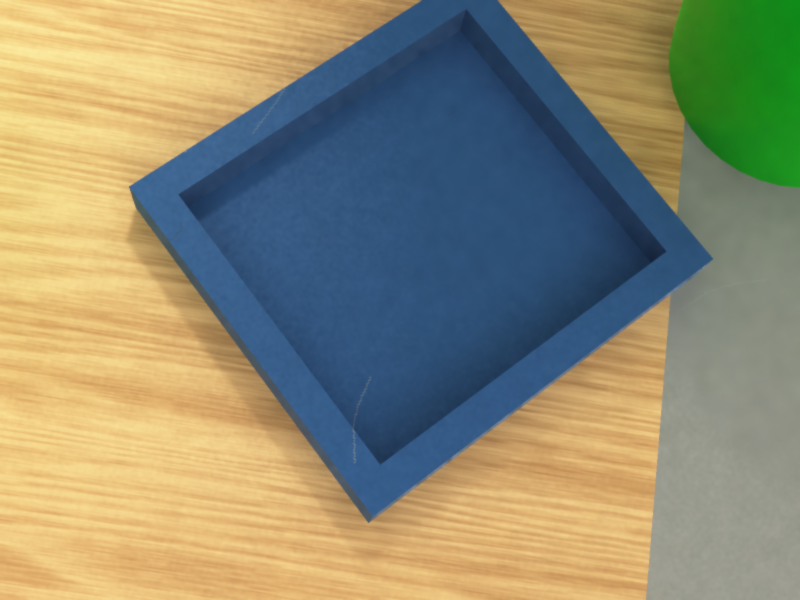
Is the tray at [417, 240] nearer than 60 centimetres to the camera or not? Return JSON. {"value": true}
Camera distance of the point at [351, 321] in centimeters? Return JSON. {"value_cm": 28.1}
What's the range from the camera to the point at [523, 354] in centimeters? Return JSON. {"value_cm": 28.3}
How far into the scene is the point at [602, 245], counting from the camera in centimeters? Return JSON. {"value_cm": 29.3}
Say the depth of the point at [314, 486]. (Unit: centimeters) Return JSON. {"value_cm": 27.3}
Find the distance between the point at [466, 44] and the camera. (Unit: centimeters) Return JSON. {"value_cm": 30.4}
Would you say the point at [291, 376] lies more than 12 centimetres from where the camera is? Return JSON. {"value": true}
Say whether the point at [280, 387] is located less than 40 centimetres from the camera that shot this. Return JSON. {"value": true}
